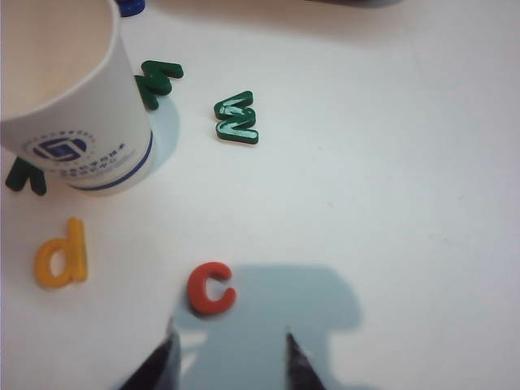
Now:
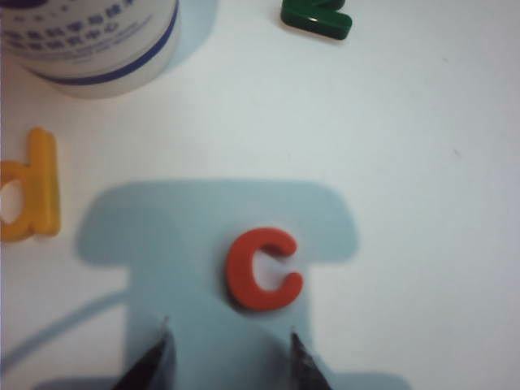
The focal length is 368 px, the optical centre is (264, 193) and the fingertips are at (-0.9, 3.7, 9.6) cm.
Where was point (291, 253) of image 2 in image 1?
[229, 277]
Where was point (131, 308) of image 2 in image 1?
[133, 321]
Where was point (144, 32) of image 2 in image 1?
[131, 158]
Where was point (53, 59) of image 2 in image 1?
[82, 179]
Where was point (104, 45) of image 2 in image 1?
[109, 168]
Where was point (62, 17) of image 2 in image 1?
[87, 161]
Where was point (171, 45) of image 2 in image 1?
[150, 160]
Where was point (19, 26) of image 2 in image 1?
[66, 167]
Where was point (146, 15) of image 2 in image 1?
[131, 150]
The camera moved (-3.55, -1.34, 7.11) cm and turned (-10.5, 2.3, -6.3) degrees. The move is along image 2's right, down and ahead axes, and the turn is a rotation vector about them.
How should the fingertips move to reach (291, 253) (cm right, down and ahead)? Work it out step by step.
In image 1: (229, 277)
Lens distortion: small
With the camera's turn undone = (229, 277) rotated by (10.5, -2.3, 6.3) degrees = (210, 203)
Parallax in x = 210 - 291 = -81 px
Pixels from centre = 210 - 264 = -54 px
Depth = (focal length * move right - pixels from centre * move ahead) / parallax = (368 * (-3.55) - (-54) * 7.11) / (-81) = (-1306.4 - (-383.94)) / (-81) = -922.46 / (-81) = 11.4 cm
Right of the camera = (x - centre x) * depth / focal length = (291 - 264) * 11.4 / 368 = 0.8 cm
Down from the camera = (y - centre y) * depth / focal length = (253 - 193) * 11.4 / 368 = 1.9 cm
From the fingertips = (right, down, depth) - fingertips = (0.8, 1.9, 11.4) - (-0.9, 3.7, 9.6) = (1.7, -1.8, 1.8) cm
Between the fingers? no
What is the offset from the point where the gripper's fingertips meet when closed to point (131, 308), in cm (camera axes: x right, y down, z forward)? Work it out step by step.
In image 1: (133, 321)
Lens distortion: small
With the camera's turn undone = (133, 321) rotated by (10.5, -2.3, 6.3) degrees = (113, 235)
Parallax in y = 235 - 308 = -73 px
Pixels from centre = 235 - 193 = 42 px
Depth = (focal length * move down - pixels from centre * move ahead) / parallax = (368 * (-1.34) - 42 * 7.11) / (-73) = (-493.12 - 298.62) / (-73) = -791.74 / (-73) = 10.8 cm
Right of the camera = (x - centre x) * depth / focal length = (131 - 264) * 10.8 / 368 = -3.9 cm
Down from the camera = (y - centre y) * depth / focal length = (308 - 193) * 10.8 / 368 = 3.4 cm
From the fingertips = (right, down, depth) - fingertips = (-3.9, 3.4, 10.8) - (-0.9, 3.7, 9.6) = (-3.0, -0.3, 1.2) cm
Between the fingers? maybe
